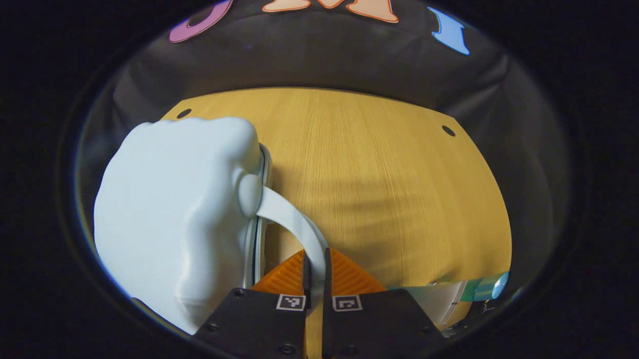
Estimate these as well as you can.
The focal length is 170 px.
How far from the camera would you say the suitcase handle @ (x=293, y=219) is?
~13.5 cm.
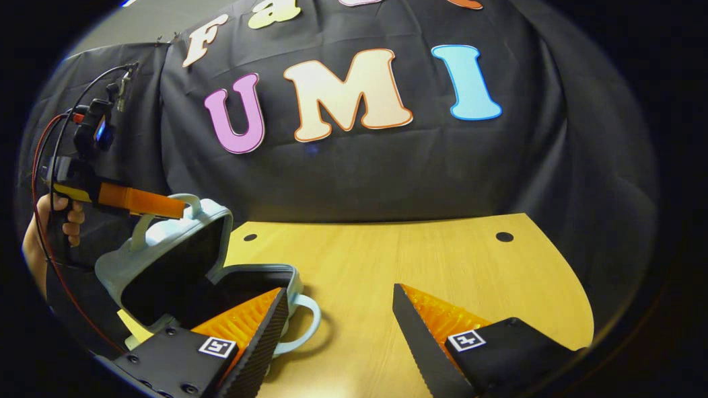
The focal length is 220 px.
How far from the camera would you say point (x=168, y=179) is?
~82.5 cm.
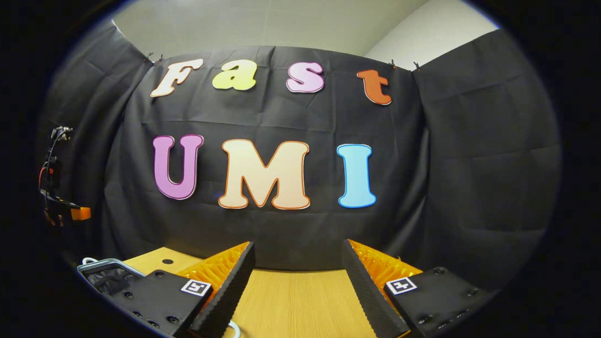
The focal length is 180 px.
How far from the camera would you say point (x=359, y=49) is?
~189.1 cm.
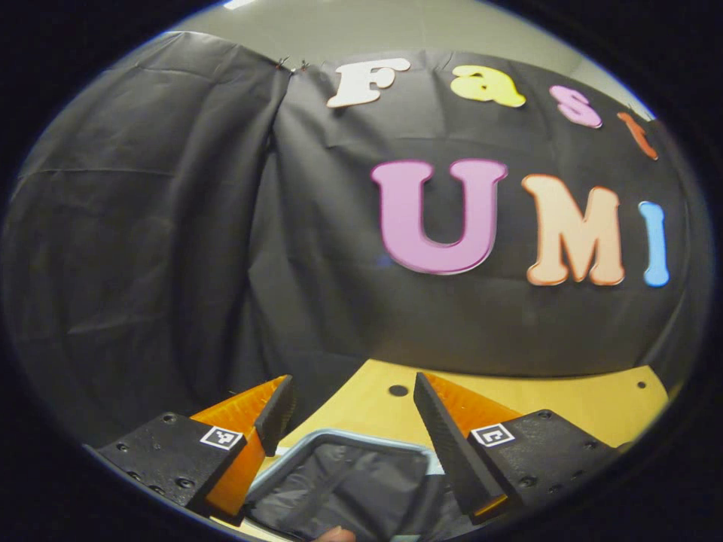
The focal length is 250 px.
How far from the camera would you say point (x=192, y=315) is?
~53.7 cm.
